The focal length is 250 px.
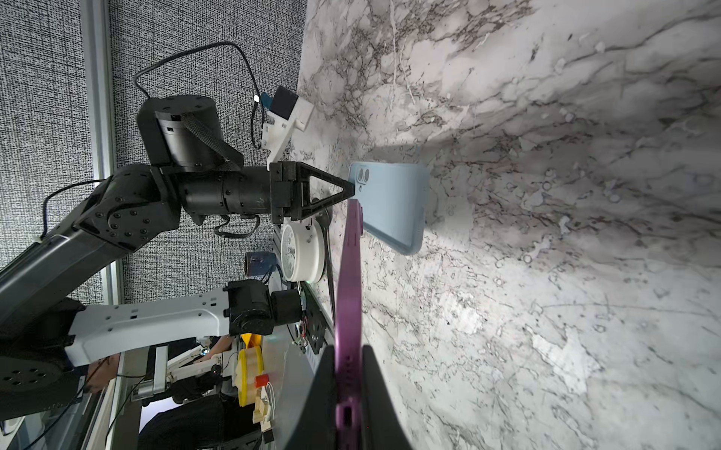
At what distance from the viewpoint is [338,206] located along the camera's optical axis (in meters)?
0.42

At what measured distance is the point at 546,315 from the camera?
0.16 metres

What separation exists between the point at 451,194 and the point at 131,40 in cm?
69.4

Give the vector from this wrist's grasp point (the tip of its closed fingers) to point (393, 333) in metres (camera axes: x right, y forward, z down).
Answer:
(0.050, 0.195, 0.076)

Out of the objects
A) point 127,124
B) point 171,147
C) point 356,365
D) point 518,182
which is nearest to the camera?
point 356,365

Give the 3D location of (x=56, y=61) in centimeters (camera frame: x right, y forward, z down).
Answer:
(-55.7, 47.5, -27.5)

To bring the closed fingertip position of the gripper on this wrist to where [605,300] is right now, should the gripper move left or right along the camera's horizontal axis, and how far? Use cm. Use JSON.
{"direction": "right", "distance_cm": 14.2}

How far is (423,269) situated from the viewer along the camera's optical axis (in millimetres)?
254

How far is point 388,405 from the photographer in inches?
2.55

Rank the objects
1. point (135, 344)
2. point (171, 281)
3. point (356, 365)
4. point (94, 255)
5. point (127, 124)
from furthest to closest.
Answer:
point (171, 281) > point (127, 124) > point (135, 344) > point (94, 255) > point (356, 365)

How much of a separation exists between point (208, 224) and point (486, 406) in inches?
27.93

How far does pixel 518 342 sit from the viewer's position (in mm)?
176

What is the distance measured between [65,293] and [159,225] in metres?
0.15

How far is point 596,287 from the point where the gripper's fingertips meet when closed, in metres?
0.15

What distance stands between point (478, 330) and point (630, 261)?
4.11 inches

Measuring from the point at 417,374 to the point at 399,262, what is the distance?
106 mm

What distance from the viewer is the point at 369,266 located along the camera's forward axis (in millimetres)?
333

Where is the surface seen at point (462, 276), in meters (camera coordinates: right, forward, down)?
(0.096, 0.215, 0.048)

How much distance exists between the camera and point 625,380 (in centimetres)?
13.1

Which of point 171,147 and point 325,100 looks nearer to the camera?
point 171,147

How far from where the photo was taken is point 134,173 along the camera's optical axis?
28.2 cm

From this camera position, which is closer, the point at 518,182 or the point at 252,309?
the point at 518,182

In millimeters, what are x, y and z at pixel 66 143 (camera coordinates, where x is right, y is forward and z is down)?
(-584, 516, -140)

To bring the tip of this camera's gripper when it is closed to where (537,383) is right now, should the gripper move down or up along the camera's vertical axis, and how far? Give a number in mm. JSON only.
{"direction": "down", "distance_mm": 52}

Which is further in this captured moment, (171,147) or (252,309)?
(252,309)

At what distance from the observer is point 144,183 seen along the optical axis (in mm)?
276

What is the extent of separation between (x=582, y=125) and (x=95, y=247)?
0.44m
